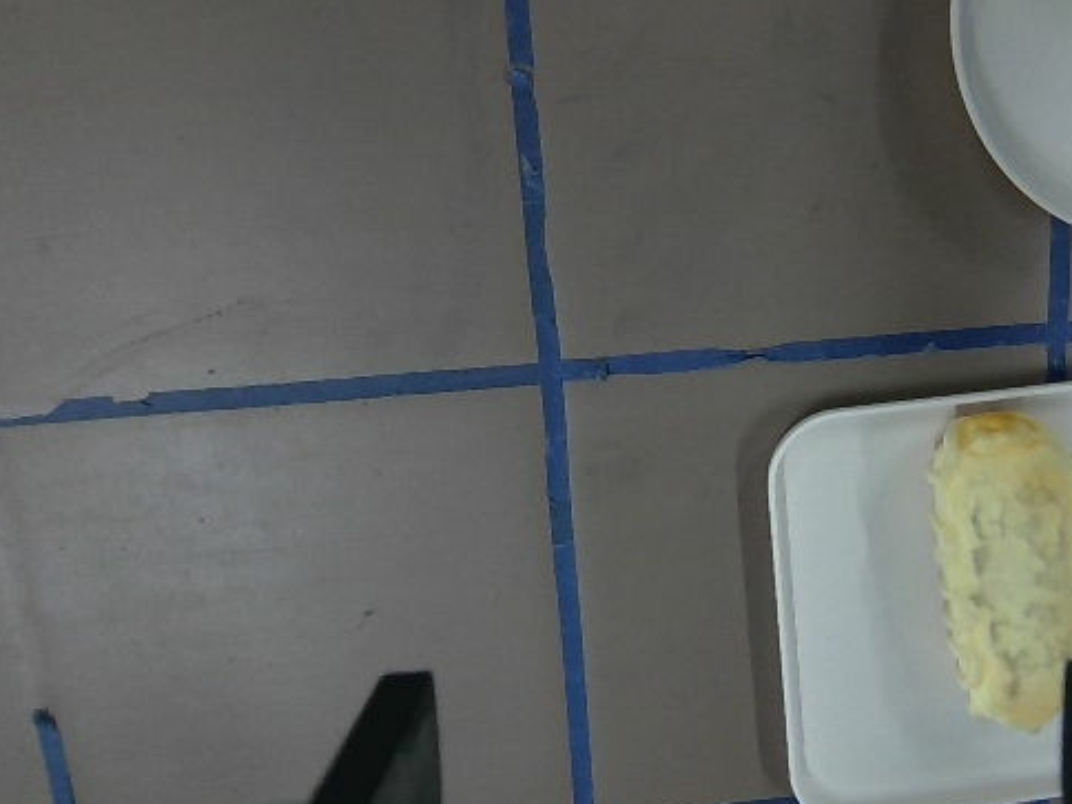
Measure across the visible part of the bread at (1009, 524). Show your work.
Real size ≈ 15.4 cm
Endpoints: (995, 412), (1035, 728)
Size in pixels = √((1035 − 995)² + (728 − 412)²) = 319 px
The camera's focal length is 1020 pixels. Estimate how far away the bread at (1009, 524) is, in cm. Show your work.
Depth = focal length × real size ÷ size in pixels = 1020 × 15.4 ÷ 319 = 49.2 cm
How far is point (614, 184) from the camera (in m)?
0.45
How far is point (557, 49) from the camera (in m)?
0.43
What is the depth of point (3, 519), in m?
0.45
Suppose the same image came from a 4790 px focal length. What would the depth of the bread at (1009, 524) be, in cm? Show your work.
Depth = focal length × real size ÷ size in pixels = 4790 × 15.4 ÷ 319 = 231.2 cm
